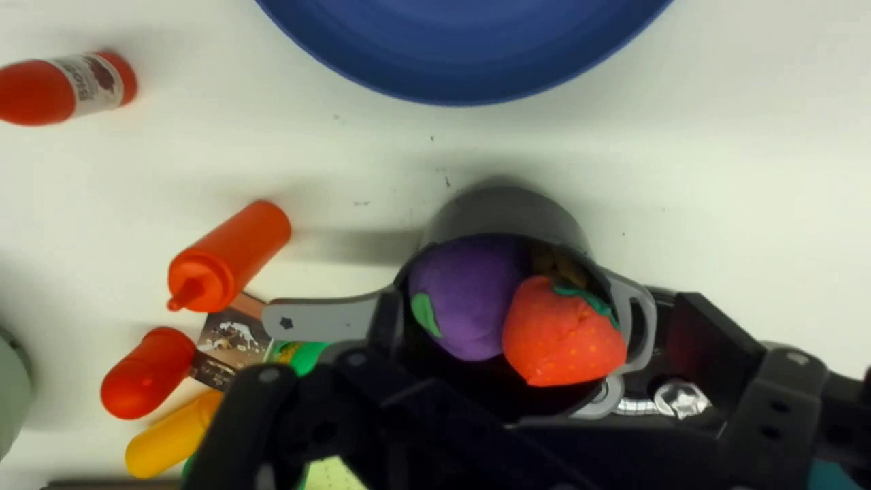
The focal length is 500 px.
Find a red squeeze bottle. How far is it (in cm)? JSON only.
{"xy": [213, 269], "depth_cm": 24.7}
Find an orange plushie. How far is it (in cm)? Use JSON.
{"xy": [563, 346], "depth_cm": 21.1}
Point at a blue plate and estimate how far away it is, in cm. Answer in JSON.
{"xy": [433, 52], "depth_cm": 27.6}
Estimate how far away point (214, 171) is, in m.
0.324
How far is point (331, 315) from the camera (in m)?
0.264
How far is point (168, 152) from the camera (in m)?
0.323
